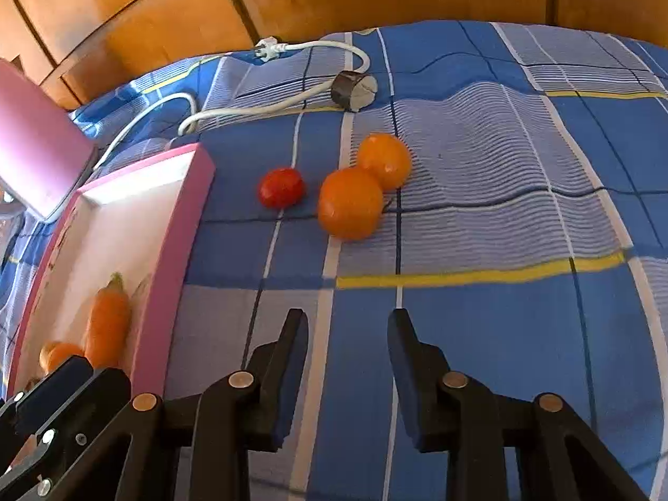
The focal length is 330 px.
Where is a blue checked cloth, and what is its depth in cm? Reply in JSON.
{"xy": [578, 230], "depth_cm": 14.5}
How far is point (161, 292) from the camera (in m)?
0.17
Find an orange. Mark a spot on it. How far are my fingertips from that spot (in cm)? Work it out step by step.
Where the fingertips would meet: at (350, 320), depth ≈ 12.9 cm
Orange: at (349, 194), depth ≈ 16.5 cm
Forward = object depth − fingertip depth = 16.5 − 12.9 = 3.6 cm
Right of the fingertips ≈ 0.0 cm
Down from the fingertips ≈ -5.5 cm
Total distance = √(forward² + right² + down²) = √(3.6² + 0.0² + (-5.5)²) = 6.6 cm
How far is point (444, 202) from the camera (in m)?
0.18
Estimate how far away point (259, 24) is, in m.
0.35
